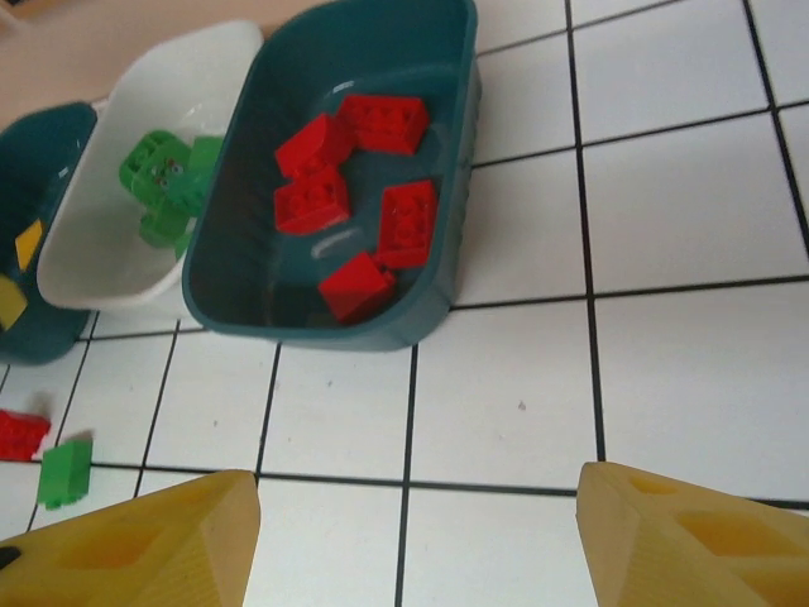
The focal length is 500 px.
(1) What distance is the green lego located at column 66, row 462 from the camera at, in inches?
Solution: 14.0 in
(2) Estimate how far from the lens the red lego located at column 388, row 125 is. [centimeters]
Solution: 33.8 cm
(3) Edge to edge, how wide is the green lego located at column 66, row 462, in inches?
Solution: 1.4 in
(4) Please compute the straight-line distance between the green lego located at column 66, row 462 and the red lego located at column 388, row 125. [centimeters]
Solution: 33.0 cm
